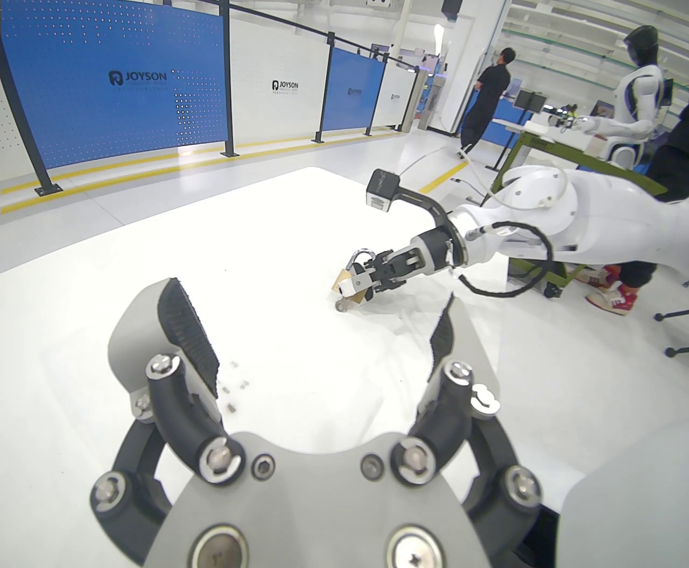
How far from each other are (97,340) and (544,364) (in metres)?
1.594

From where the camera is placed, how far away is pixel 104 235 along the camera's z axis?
15.14 inches

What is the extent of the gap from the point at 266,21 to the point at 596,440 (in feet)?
11.745

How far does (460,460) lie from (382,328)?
16.5 cm

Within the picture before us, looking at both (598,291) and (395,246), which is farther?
(598,291)

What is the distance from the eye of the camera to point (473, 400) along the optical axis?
78mm

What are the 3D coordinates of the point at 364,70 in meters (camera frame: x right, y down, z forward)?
(0.527, -2.965, 3.387)

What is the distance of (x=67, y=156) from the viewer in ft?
4.877

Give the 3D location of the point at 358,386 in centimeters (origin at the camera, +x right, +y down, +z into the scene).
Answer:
(3.5, 10.8, 27.7)

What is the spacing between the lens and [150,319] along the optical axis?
8.6cm

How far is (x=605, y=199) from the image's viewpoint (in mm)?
264

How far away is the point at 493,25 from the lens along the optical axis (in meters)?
3.716

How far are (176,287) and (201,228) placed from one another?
1.277 ft

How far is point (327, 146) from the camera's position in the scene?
130.01 inches

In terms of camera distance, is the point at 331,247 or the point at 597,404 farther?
the point at 597,404

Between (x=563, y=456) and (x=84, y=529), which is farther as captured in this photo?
(x=563, y=456)

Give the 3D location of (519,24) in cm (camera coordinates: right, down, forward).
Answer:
(309.1, -419.1, 361.9)

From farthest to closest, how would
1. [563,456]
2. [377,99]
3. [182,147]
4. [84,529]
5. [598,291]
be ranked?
1. [377,99]
2. [182,147]
3. [598,291]
4. [563,456]
5. [84,529]

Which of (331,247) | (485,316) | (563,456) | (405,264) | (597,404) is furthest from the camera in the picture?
(597,404)

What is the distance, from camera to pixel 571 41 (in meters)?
3.346

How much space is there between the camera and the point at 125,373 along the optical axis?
3.26 inches

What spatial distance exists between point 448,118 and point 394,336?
589.7 centimetres

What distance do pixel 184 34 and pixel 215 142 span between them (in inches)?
30.97
